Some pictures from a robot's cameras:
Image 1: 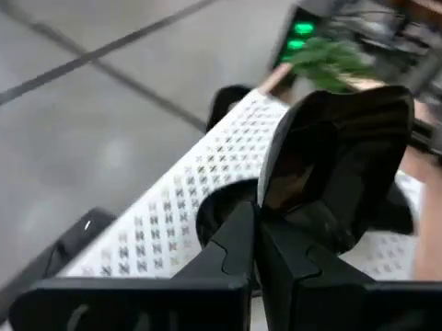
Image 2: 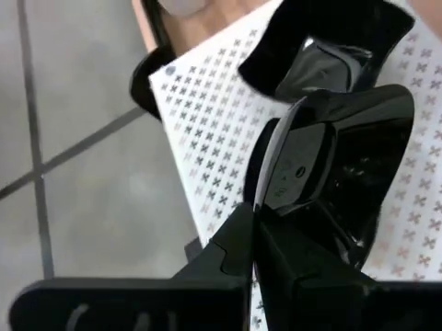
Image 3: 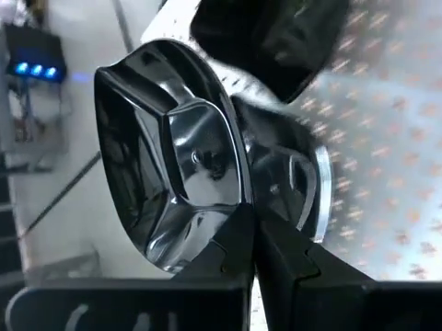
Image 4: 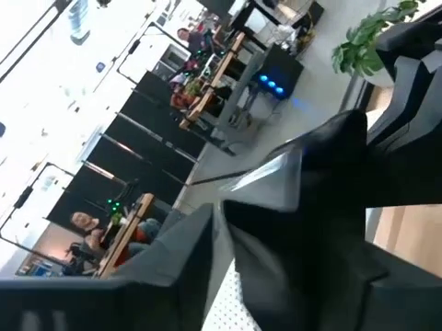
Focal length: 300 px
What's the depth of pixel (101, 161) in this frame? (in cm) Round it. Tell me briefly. 414 cm, roughly.
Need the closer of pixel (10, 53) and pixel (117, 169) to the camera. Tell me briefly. Pixel (10, 53) is in front.
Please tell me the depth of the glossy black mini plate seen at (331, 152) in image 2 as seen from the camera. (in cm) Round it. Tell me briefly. Somewhere near 12 cm.
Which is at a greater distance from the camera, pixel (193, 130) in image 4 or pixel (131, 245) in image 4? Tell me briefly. Pixel (193, 130) in image 4 is further.
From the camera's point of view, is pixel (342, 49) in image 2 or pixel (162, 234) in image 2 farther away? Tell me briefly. It would be pixel (162, 234) in image 2.
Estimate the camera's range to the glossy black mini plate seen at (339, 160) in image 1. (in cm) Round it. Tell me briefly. Maybe 13 cm.
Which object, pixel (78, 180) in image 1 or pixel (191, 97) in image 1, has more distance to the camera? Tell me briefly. Pixel (191, 97) in image 1.
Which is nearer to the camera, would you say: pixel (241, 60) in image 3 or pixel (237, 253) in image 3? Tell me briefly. Pixel (237, 253) in image 3 is nearer the lens.
